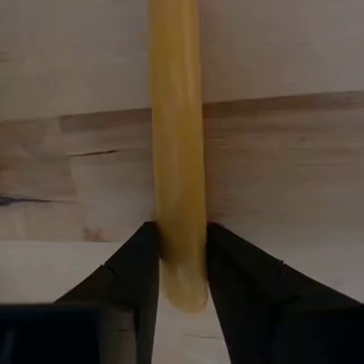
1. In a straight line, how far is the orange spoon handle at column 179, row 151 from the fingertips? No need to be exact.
My estimate: 4 cm.
